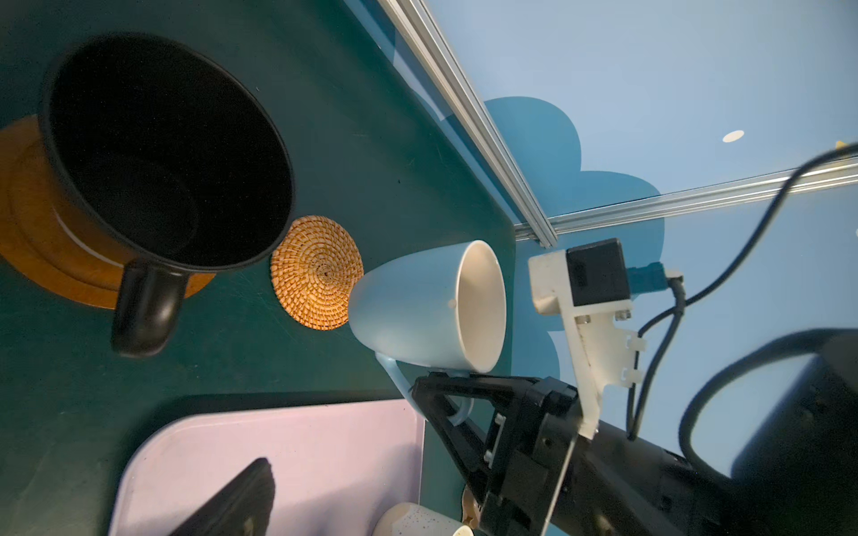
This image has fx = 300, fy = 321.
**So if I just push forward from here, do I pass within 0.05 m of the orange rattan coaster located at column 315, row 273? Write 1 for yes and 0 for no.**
0

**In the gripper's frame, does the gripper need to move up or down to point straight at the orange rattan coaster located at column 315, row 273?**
down

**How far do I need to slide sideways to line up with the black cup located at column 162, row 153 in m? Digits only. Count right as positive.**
-0.155

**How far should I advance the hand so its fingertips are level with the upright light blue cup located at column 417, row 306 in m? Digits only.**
0.099

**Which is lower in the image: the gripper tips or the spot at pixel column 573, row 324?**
the gripper tips

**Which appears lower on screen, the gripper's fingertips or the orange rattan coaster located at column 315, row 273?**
the gripper's fingertips

